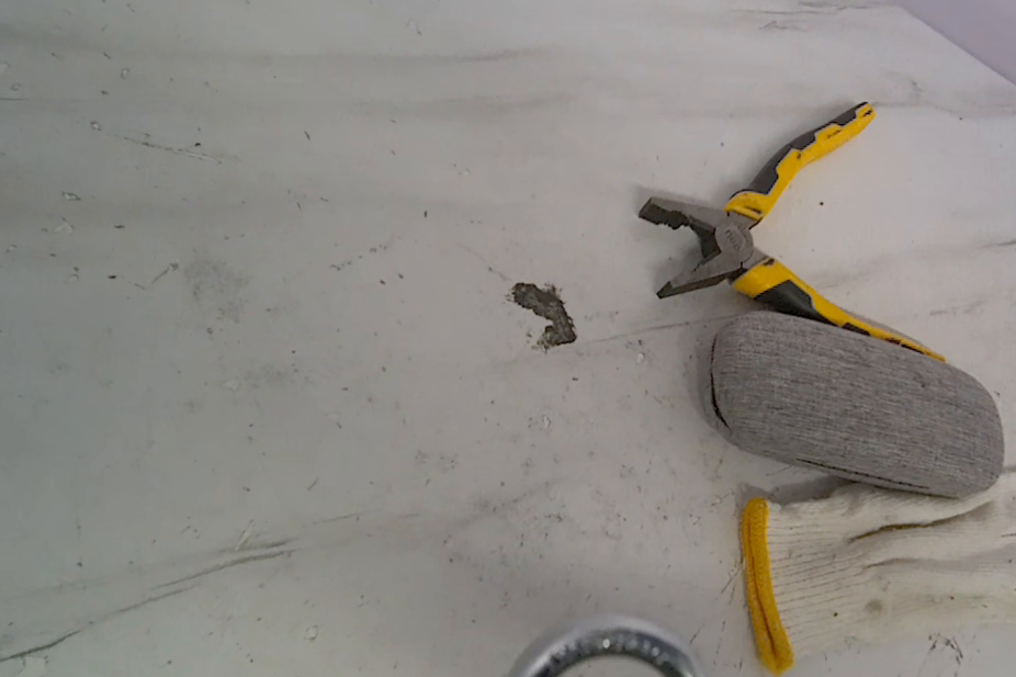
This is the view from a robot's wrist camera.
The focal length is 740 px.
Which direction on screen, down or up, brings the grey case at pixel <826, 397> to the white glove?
Down

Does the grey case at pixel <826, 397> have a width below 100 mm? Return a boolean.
True

